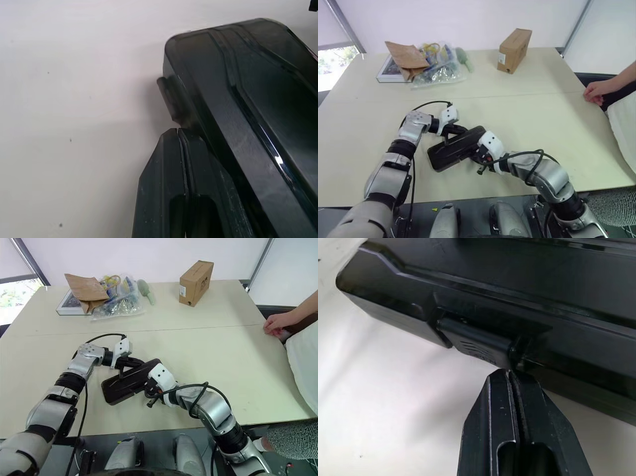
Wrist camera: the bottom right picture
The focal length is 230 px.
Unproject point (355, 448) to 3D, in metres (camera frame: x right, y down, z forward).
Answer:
(-0.063, 0.048, 0.116)

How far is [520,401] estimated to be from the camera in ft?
0.226

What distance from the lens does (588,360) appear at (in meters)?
0.076

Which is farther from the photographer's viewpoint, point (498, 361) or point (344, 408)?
point (344, 408)

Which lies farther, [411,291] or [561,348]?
[411,291]

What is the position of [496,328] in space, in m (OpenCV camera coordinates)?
(0.008, -0.011, 0.089)

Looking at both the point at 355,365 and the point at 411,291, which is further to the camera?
the point at 355,365

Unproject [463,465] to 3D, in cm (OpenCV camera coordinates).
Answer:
(-0.3, 2.6, 5.4)

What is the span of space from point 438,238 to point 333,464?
0.129 meters

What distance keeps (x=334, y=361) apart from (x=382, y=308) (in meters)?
0.060

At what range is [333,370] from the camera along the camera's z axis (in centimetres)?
14.2

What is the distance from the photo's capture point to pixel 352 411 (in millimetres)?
126

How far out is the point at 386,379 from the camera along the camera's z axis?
5.01 inches

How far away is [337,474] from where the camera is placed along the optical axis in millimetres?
113

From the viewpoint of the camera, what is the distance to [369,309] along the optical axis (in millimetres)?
132

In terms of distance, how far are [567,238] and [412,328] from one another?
3.32 inches

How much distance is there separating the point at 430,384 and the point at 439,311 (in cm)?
3.9

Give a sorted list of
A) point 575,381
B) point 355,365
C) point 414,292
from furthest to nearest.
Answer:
point 355,365 > point 414,292 > point 575,381

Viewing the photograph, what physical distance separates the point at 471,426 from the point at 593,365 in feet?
0.150

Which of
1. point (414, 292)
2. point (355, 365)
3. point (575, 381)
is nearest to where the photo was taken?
point (575, 381)

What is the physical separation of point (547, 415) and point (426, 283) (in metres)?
0.079

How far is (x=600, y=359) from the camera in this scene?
76 millimetres

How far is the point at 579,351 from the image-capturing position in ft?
0.255
